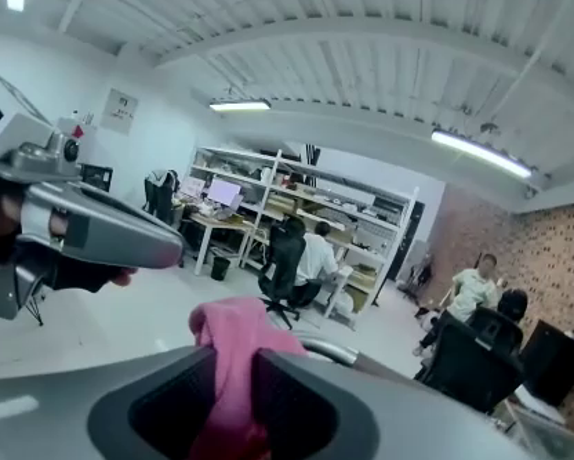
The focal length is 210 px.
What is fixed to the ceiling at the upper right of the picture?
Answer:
A long tube light
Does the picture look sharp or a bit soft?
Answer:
A bit soft and grainy
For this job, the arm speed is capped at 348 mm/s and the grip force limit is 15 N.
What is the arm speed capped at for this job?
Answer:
The arm speed is capped at 348 mm/s.
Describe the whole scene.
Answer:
A wide-angle view shows a workshop or office with white walls, a ribbed white ceiling and a patterned brown wall on the right. Grey gripper parts holding a pink cloth fill the foreground, and another grey device is at the left. Farther back there are desks, a monitor, metal shelves, office chairs and people sitting down.
Could you estimate how far the cloth at pixel x=229, y=363 is from the camera? A rough figure will do.
Answer:
Approx. 9 cm.
i need the depth for point x=97, y=243
A rough figure will do.
Answer:
Approx. 9 cm.
